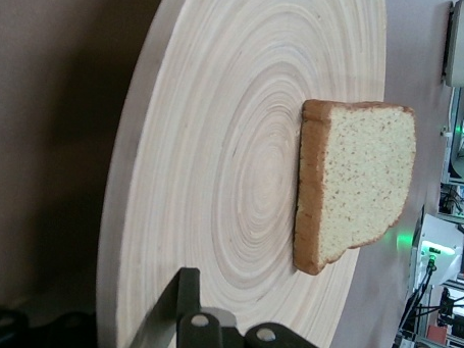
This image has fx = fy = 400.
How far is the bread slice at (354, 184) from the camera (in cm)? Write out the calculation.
Physical span ≈ 10.1 cm
Opposite edges: (351, 247), (360, 103)
Span in the image = sqrt((360 - 351)^2 + (247 - 103)^2) = 144 px
Distance from the camera = focal length * physical span / span in the image = 400 * 10.1 / 144 = 28.1 cm
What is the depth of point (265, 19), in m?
0.180
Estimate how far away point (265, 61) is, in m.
0.195
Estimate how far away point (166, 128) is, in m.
0.119
